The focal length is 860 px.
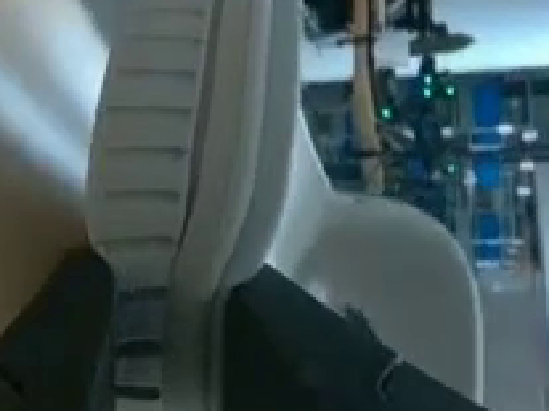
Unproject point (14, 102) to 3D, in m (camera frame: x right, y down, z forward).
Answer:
(-0.049, -0.020, 0.158)

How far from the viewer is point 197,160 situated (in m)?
0.103

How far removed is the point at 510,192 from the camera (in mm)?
5173

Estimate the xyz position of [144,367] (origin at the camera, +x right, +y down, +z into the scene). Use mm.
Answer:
(-16, 19, 103)

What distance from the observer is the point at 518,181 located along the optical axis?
5.137m

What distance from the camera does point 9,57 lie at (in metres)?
0.157

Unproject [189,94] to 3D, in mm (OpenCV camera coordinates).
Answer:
(-11, -14, 106)

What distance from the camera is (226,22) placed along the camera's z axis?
0.109 m

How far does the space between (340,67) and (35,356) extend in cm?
343.1

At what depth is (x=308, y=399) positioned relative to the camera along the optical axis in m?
0.077

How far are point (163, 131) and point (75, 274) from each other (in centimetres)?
2.1

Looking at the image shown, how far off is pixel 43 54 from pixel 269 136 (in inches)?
3.28

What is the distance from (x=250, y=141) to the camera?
104 millimetres

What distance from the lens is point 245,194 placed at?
4.04 inches

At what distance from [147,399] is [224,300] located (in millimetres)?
16

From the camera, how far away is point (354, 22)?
130.40 inches

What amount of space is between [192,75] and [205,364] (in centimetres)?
3.5
